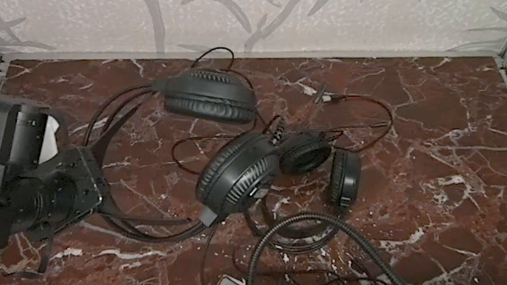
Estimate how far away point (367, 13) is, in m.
1.200
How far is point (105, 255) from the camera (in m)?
0.937
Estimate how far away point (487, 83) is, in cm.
119.6
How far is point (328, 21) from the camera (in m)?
1.214
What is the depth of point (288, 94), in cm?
117.3
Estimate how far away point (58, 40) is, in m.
1.248
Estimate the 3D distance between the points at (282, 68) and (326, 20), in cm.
14.5
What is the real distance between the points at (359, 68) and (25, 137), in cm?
89.6
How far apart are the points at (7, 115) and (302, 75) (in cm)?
84.4
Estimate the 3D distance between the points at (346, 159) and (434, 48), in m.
0.498
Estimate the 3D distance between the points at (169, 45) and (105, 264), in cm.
53.3
